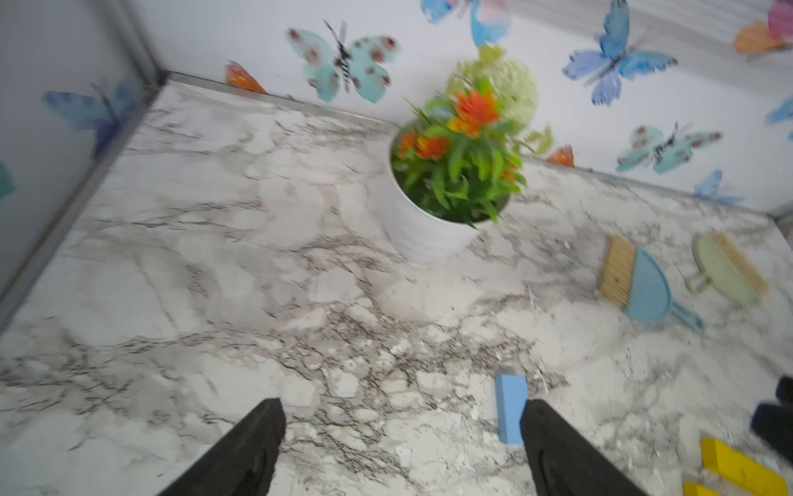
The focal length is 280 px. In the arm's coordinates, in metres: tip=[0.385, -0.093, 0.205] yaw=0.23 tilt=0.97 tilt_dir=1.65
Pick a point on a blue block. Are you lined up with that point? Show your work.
Blue block: pixel (510, 385)
Spot straight below the gripper: (355, 411)
Gap right in the picture ≈ 0.160 m
Gap up in the picture ≈ 0.022 m
Picture right, in the arm's axes = (cos(yaw), sin(yaw)) = (cos(0.23), sin(0.23)) = (0.974, 0.228)
Picture up, in the arm's axes = (-sin(yaw), cos(yaw)) = (-0.228, 0.974)
Move = gap right · picture right + gap up · picture up = 0.160 · (0.974, 0.228) + 0.022 · (-0.228, 0.974) = (0.151, 0.058) m
Target = tip + move = (0.385, -0.093) + (0.151, 0.058) = (0.536, -0.035) m
Length of the move = √(0.151² + 0.058²) = 0.162 m
Lined up (within 0.02 m)? 0.162 ≥ 0.02, so no
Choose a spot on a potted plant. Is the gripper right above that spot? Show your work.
Potted plant: pixel (455, 162)
Spot straight below the gripper: (355, 411)
Gap right in the picture ≈ 0.042 m
Gap up in the picture ≈ 0.134 m
Picture right, in the arm's axes = (cos(yaw), sin(yaw)) = (cos(0.23), sin(0.23)) = (0.974, 0.228)
Picture up, in the arm's axes = (-sin(yaw), cos(yaw)) = (-0.228, 0.974)
Move = gap right · picture right + gap up · picture up = 0.042 · (0.974, 0.228) + 0.134 · (-0.228, 0.974) = (0.010, 0.140) m
Target = tip + move = (0.385, -0.093) + (0.010, 0.140) = (0.395, 0.047) m
Length of the move = √(0.010² + 0.140²) = 0.140 m
Lined up (within 0.02 m)? 0.140 ≥ 0.02, so no
